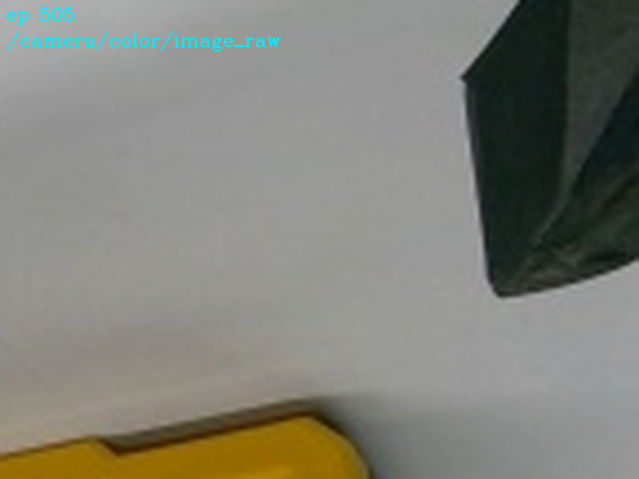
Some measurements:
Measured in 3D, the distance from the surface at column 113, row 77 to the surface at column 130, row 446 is 14.7 centimeters.
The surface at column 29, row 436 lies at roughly 28.7 centimeters from the camera.
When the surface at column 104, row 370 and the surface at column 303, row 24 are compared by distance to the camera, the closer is the surface at column 303, row 24.
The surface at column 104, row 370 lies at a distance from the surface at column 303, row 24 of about 12.3 centimeters.
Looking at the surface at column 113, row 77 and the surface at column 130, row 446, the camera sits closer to the surface at column 113, row 77.
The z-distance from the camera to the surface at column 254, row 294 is 24.2 centimeters.
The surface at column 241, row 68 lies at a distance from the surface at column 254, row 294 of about 7.1 centimeters.
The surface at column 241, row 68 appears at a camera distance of 18.8 centimeters.
